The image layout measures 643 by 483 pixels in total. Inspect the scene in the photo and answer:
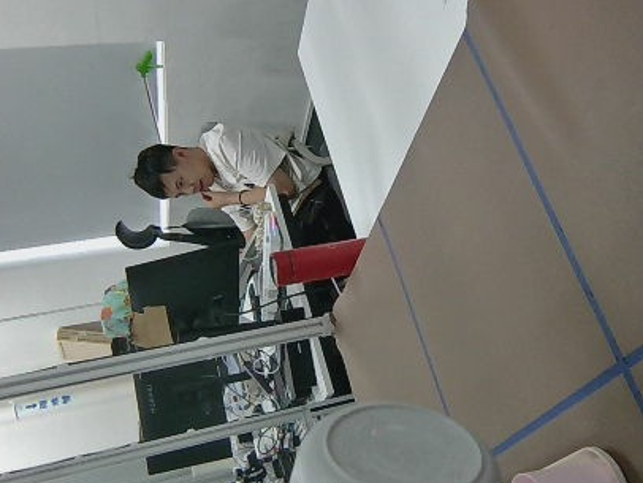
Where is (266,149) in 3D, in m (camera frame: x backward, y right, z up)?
(-2.597, -0.190, 0.323)

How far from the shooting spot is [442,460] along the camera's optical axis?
0.227 m

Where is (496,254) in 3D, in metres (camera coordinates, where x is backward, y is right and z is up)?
(-0.804, 0.195, -0.014)

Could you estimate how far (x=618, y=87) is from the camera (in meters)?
0.570

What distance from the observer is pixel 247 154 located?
2.575 metres

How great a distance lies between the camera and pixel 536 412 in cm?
77.4

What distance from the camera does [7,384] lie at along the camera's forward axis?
1.320 metres

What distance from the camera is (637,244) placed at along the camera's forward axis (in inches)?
22.72

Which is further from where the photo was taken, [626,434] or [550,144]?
[550,144]

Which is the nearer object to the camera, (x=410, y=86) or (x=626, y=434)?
(x=626, y=434)

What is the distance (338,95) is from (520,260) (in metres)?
0.878

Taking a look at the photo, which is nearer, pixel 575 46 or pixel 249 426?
pixel 575 46

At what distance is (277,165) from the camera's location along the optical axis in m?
2.590

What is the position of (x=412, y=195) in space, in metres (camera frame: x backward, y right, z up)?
(-1.002, 0.125, 0.063)

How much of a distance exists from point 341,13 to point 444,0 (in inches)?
17.84

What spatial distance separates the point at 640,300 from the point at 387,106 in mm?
790

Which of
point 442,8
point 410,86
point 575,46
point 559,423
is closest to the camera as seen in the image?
point 575,46

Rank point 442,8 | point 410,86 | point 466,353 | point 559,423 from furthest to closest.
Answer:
point 410,86, point 442,8, point 466,353, point 559,423

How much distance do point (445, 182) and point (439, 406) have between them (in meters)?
0.327

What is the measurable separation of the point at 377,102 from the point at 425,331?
49.7 cm

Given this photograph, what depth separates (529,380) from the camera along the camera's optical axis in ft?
2.542

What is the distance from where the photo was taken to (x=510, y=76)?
719 mm

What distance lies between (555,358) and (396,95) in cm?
66.1
